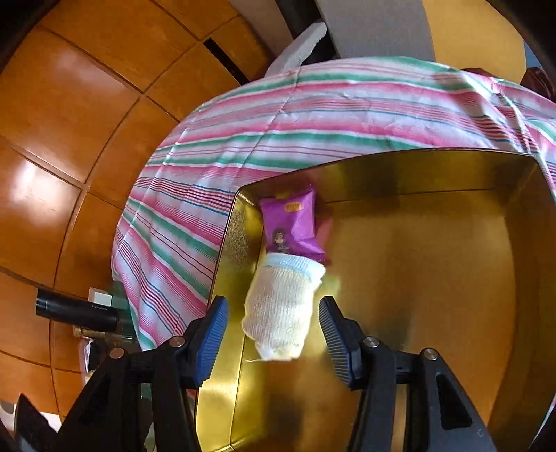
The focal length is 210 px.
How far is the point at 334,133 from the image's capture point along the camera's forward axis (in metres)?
0.222

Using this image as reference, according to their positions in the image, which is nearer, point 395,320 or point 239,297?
point 395,320

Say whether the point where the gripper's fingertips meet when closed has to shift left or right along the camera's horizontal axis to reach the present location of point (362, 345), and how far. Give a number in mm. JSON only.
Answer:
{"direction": "right", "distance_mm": 34}

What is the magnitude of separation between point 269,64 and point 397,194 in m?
1.209

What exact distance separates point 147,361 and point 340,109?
307 mm

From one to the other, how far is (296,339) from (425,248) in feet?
0.392

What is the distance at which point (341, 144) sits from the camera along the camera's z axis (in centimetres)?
21.1

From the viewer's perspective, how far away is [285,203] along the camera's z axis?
178 mm

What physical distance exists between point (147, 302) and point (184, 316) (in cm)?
9.7

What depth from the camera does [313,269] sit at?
0.492ft

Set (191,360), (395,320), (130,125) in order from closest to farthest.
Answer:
(191,360), (395,320), (130,125)

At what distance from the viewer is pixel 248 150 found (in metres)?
0.295

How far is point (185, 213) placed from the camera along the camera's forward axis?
0.325 meters

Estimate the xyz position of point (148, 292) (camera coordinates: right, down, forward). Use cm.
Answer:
(-20.0, 7.9, 29.4)

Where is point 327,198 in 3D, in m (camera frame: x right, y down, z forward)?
(0.049, -0.041, 0.187)

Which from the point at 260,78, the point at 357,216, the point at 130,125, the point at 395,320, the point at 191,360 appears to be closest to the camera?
the point at 191,360

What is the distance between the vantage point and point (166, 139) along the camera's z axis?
56.0cm

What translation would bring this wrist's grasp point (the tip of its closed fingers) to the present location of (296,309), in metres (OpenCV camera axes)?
(0.015, 0.009, 0.011)

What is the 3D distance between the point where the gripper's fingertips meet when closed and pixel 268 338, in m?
0.030

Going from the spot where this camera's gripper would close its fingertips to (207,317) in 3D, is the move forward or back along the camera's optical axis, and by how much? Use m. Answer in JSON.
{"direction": "back", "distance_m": 0.034}

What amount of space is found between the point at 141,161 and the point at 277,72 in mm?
556

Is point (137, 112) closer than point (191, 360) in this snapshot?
No

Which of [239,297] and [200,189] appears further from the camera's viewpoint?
[200,189]

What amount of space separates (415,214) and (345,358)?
13.8 cm

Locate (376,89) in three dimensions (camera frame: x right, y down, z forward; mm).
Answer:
(138, -206, 206)

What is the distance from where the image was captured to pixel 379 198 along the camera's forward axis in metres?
0.169

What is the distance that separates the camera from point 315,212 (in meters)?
0.197
